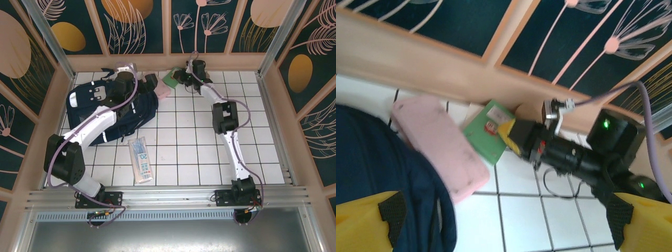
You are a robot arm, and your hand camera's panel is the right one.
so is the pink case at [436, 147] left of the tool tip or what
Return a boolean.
true

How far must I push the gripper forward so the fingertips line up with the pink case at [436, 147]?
22.5 cm

